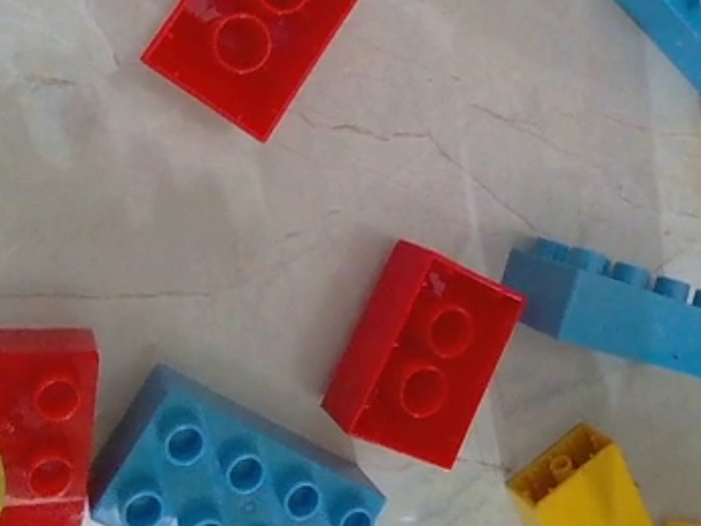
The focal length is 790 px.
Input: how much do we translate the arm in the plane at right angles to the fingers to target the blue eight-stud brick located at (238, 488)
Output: Left 3.4cm / down 7.2cm.
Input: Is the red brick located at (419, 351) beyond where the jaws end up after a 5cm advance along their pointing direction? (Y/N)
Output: Y.
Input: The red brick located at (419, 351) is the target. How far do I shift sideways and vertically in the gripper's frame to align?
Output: Right 0.8cm / down 5.9cm.
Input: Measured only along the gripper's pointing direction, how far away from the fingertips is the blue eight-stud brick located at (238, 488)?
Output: 5.7cm.
